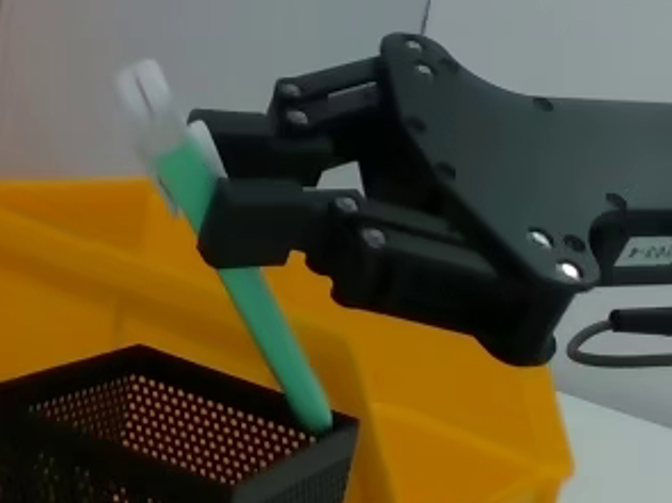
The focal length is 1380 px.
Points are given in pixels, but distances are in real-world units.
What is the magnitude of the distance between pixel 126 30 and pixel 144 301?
0.217 meters

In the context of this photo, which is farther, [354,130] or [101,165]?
[101,165]

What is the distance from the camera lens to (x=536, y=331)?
285 mm

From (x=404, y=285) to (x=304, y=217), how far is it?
24 mm

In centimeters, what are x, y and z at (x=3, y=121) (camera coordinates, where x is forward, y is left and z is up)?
(57.2, 13.5, 5.3)

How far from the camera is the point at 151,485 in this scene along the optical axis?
0.308 meters

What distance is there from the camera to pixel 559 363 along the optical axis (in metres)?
0.886

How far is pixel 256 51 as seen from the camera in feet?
2.386

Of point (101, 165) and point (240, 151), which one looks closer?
point (240, 151)

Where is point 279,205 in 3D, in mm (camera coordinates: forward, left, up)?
(273, 11, 9)

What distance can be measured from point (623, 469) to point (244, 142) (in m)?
0.492

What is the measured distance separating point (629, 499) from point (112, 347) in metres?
0.332

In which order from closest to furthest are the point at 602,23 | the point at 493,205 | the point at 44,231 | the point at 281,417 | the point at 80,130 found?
the point at 493,205 < the point at 281,417 < the point at 44,231 < the point at 80,130 < the point at 602,23

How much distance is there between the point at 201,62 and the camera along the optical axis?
68.8 centimetres

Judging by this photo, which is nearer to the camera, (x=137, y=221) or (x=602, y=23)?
(x=137, y=221)

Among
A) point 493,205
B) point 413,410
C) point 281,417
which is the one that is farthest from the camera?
point 413,410

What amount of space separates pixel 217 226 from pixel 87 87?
35.7cm

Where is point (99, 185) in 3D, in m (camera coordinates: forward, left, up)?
(0.566, 0.096, 0.027)

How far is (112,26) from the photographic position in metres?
0.619

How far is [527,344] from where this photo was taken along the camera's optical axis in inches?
11.32

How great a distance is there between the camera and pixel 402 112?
11.59 inches

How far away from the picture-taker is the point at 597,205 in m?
0.297

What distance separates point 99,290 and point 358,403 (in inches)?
4.14
